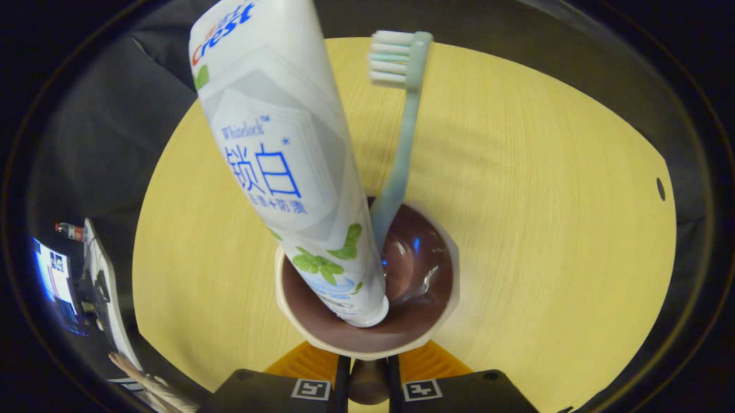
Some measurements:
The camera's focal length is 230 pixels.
- I need to know which is nearer the camera, the spot at pixel (473, 375) or the wooden desktop near (537, 248).
- The spot at pixel (473, 375)
- From this vantage point, how far off is the spot at pixel (171, 220)?
- 0.264 meters
- camera to the spot at pixel (400, 104) distance pls
- 0.258 meters
- Quick one: depth of the spot at pixel (242, 382)?
- 0.050 meters
